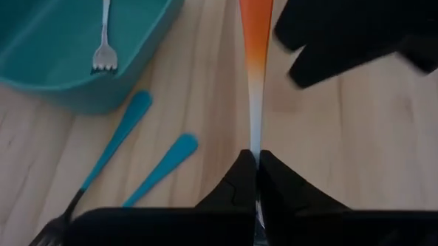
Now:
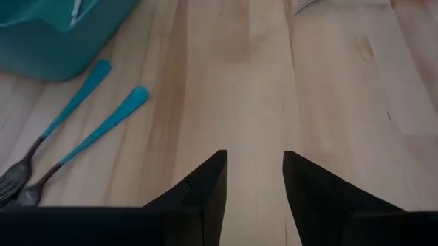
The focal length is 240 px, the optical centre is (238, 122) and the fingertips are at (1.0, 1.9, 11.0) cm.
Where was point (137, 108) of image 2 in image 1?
[184, 160]
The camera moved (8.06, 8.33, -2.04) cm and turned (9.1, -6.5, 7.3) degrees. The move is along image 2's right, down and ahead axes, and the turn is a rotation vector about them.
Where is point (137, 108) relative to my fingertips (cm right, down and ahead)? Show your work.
In image 1: (184, 160)
Lens distortion: small
Corrected for the turn = (184, 160) rotated by (-9.1, 6.5, -7.3) degrees = (218, 204)
Parallax in y = 204 - 108 = 96 px
Pixels from centre = 204 - 122 = 82 px
Depth = (focal length * move down - pixels from centre * move ahead) / parallax = (240 * 8.33 - 82 * (-2.04)) / 96 = (1999.2 - (-167.28)) / 96 = 2166.48 / 96 = 22.6 cm
Right of the camera = (x - centre x) * depth / focal length = (137 - 238) * 22.6 / 240 = -9.5 cm
Down from the camera = (y - centre y) * depth / focal length = (108 - 122) * 22.6 / 240 = -1.3 cm
Offset = (right, down, depth) - fingertips = (-9.5, -1.3, 22.6) - (1.0, 1.9, 11.0) = (-10.5, -3.2, 11.6) cm
Is that point where the fingertips would close? no
